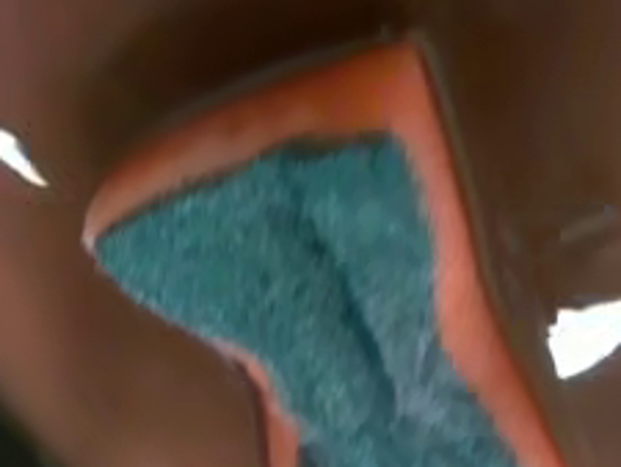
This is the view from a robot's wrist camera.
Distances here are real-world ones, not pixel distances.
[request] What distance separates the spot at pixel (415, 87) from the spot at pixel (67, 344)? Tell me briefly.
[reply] Approximately 3.1 inches.
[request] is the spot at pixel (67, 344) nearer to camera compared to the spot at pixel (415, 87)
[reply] No.
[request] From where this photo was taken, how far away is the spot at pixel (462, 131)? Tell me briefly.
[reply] About 5.7 inches.
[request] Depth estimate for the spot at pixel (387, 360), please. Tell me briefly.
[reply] That's 5.0 inches.
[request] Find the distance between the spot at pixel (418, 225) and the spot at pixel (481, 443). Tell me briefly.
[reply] Roughly 1.5 inches in a straight line.
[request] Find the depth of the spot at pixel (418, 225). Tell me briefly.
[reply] 4.8 inches.
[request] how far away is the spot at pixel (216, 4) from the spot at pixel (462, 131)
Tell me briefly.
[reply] It's about 1.7 inches.
